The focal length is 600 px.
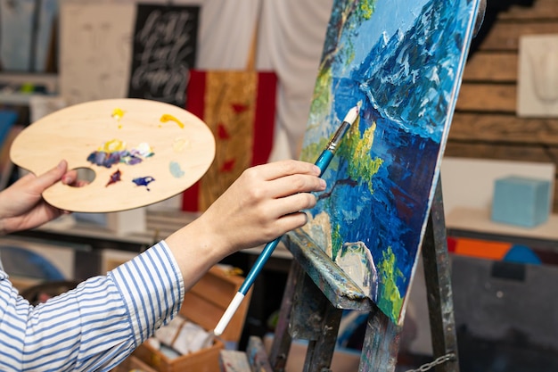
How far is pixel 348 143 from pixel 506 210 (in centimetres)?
156

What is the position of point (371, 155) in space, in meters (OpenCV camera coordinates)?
(0.16, -0.05, 1.02)

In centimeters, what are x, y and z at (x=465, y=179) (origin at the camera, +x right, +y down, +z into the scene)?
(90, -3, 287)

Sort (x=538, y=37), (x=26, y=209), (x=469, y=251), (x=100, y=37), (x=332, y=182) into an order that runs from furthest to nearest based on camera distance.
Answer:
1. (x=100, y=37)
2. (x=538, y=37)
3. (x=469, y=251)
4. (x=26, y=209)
5. (x=332, y=182)

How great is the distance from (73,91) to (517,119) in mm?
2466

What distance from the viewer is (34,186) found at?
4.44 feet

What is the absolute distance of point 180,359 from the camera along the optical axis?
1783 millimetres

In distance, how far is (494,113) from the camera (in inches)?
115

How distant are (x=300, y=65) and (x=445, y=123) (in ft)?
7.31

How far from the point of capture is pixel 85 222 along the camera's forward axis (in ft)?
9.73

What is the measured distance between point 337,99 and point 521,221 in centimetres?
149

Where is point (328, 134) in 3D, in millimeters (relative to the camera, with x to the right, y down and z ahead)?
(104, -109, 1256)

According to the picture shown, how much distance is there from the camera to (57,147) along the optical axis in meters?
1.37

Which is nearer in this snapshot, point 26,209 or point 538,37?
point 26,209

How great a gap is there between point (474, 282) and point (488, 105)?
3.98ft

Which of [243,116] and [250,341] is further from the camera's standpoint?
[243,116]

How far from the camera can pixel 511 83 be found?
9.38 ft

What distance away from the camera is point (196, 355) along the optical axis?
1.83m

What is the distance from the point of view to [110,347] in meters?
0.90

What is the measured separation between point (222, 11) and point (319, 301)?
2.29 meters

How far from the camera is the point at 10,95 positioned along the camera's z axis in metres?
3.48

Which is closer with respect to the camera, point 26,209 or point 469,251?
point 26,209

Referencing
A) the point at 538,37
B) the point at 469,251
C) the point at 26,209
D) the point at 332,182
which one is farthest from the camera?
the point at 538,37
